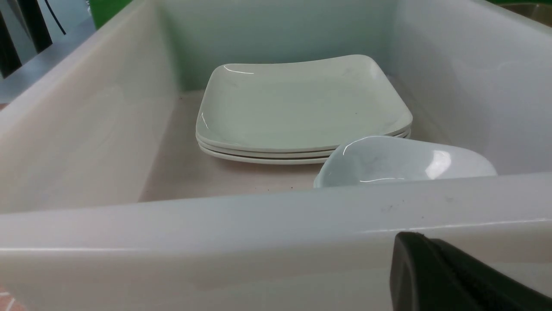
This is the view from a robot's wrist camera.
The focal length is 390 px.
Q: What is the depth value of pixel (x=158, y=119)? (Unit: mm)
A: approximately 485mm
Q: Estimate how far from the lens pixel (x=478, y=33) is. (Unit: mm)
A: approximately 379mm
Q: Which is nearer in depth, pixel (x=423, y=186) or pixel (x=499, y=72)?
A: pixel (x=423, y=186)
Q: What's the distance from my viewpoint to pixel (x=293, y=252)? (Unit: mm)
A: approximately 142mm
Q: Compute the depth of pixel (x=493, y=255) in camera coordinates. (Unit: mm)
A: approximately 147mm
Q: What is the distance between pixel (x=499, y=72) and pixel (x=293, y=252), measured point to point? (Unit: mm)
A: approximately 304mm
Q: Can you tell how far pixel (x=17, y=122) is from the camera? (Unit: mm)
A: approximately 240mm
